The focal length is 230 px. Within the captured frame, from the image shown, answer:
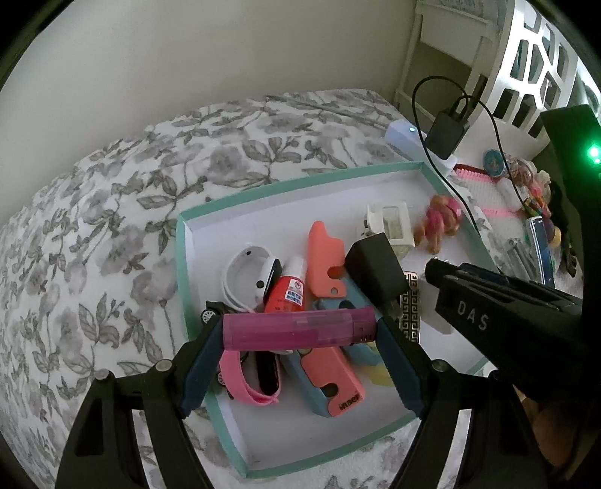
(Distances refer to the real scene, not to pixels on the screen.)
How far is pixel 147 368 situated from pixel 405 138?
419 millimetres

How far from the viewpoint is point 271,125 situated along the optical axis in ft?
1.013

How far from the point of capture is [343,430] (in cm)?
14.4

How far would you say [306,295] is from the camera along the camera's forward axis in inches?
6.88

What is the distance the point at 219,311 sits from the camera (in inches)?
6.10

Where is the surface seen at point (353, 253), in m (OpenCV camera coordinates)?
(0.041, -0.004, 0.175)

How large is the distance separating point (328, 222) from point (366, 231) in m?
0.039

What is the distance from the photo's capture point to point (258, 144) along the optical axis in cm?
28.0

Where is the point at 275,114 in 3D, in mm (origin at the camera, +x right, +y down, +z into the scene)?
(-39, -236, 325)

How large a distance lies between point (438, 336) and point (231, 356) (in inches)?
7.01

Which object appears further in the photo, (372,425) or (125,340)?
(125,340)

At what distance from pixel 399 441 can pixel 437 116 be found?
0.362 meters

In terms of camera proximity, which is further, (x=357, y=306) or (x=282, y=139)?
(x=282, y=139)

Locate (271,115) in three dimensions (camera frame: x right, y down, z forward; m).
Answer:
(-0.046, -0.233, 0.324)

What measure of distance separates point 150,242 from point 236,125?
0.728 ft

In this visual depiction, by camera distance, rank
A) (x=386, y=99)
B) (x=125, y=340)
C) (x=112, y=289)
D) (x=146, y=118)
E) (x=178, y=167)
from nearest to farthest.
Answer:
(x=125, y=340)
(x=112, y=289)
(x=178, y=167)
(x=146, y=118)
(x=386, y=99)

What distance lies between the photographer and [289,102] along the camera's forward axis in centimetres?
35.0

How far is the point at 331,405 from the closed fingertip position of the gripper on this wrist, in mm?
71

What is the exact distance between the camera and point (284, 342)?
0.108 m

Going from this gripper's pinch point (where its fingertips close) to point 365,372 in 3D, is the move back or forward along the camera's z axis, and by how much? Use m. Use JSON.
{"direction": "forward", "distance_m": 0.021}

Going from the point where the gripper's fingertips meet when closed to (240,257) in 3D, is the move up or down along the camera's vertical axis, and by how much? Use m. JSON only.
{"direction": "up", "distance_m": 0.036}

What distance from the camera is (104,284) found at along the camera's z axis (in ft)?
0.618

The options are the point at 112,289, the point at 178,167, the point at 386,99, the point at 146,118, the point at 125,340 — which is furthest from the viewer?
the point at 386,99

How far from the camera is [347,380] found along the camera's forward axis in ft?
0.473

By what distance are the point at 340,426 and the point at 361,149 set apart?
32.5 centimetres

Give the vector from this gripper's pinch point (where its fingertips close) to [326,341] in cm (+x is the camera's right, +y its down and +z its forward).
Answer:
(1.4, 0.7, -2.0)

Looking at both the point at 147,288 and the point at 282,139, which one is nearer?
the point at 147,288
